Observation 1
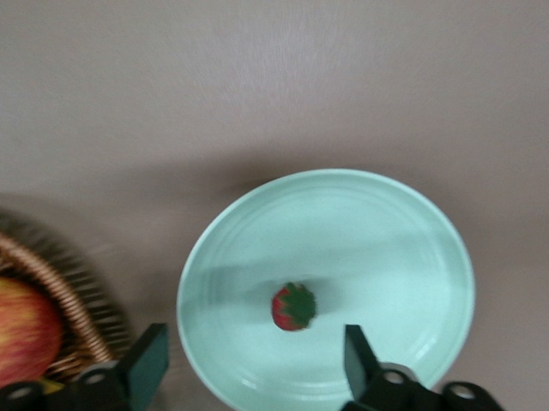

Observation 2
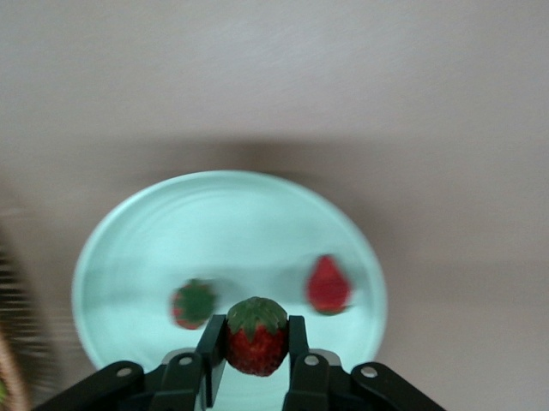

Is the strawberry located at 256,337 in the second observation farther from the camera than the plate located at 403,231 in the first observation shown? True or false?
False
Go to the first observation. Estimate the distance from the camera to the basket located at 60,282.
20 centimetres
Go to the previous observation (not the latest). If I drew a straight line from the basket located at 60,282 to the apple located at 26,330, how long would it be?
3 centimetres
